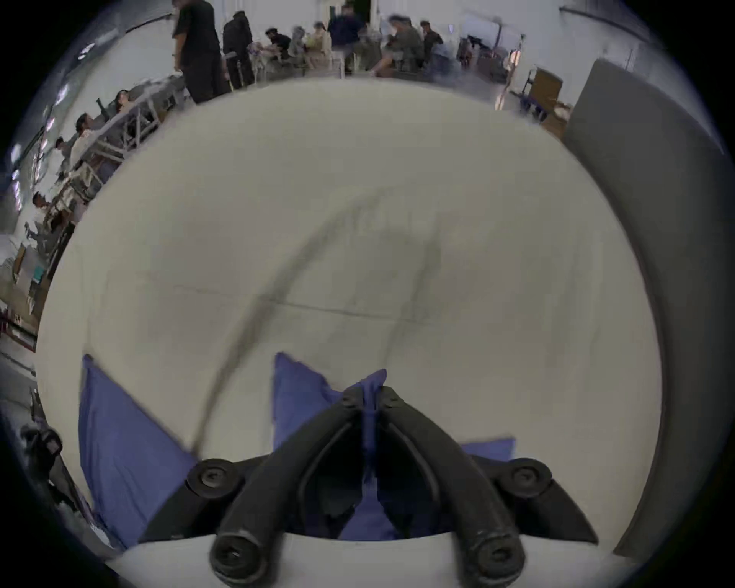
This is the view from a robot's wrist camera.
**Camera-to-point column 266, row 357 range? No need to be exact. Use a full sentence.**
The photo places point column 266, row 357 at a depth of 17 cm.

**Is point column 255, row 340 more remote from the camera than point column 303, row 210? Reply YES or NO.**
NO.

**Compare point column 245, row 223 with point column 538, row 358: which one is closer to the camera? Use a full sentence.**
Of point column 245, row 223 and point column 538, row 358, nearest the camera position is point column 538, row 358.

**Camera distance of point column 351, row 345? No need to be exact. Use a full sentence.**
The camera is separated from point column 351, row 345 by 18 cm.

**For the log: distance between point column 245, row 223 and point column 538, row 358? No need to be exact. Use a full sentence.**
The 3D distance between point column 245, row 223 and point column 538, row 358 comes to 36 cm.

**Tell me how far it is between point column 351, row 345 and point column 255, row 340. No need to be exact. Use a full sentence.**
From point column 351, row 345 to point column 255, row 340 it is 9 cm.

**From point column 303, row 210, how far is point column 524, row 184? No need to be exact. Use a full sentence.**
The Euclidean distance from point column 303, row 210 to point column 524, row 184 measures 38 cm.

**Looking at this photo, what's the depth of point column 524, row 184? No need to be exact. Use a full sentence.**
Judging by eye, point column 524, row 184 is 29 cm from the camera.

